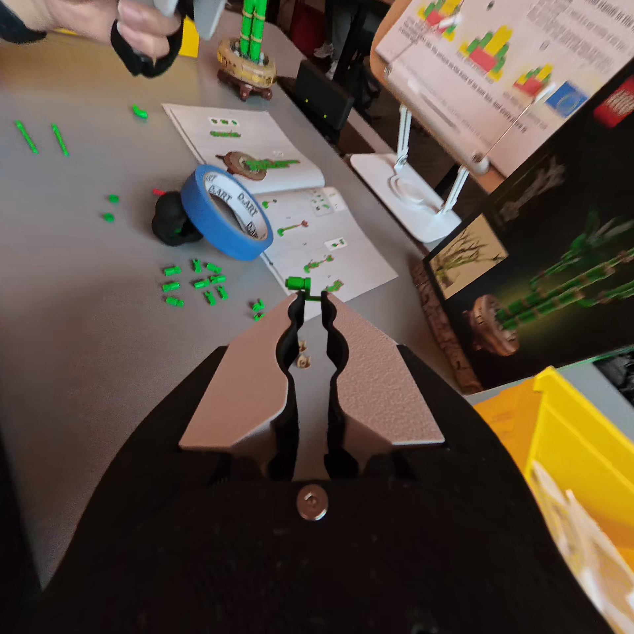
Who's farther from the camera here, the grey tabletop @ (86, 343) or the open instruction booklet @ (329, 254)?
A: the open instruction booklet
B: the grey tabletop
=> A
the depth at point (103, 286)?
A: 23.4 centimetres
B: 8.3 centimetres
C: 13.9 centimetres
D: 39.1 centimetres
=> A
What's nearer the camera in this picture, point (329, 446) or point (319, 20)?
A: point (329, 446)
B: point (319, 20)
=> A
Need to know the nearer one: point (561, 455) or point (163, 388).
A: point (163, 388)
B: point (561, 455)
=> A
What's the camera's distance to point (591, 512)?
A: 40.8 centimetres
B: 27.1 centimetres
=> B
depth from camera for point (98, 194)
A: 27.6 centimetres
B: 15.4 centimetres
C: 49.7 centimetres
=> A
need distance the grey tabletop @ (86, 343) to point (319, 20)
A: 127.3 centimetres
B: 217.1 centimetres
C: 370.2 centimetres
D: 631.2 centimetres
=> C
